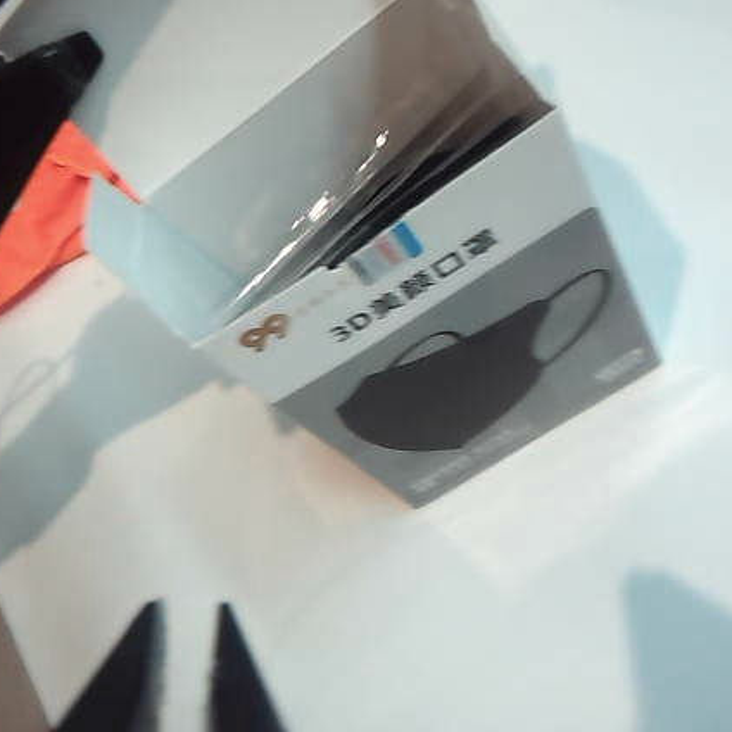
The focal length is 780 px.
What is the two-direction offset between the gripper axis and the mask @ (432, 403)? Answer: right by 6.8 cm; down by 9.4 cm
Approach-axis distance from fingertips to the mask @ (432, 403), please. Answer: about 16.5 cm
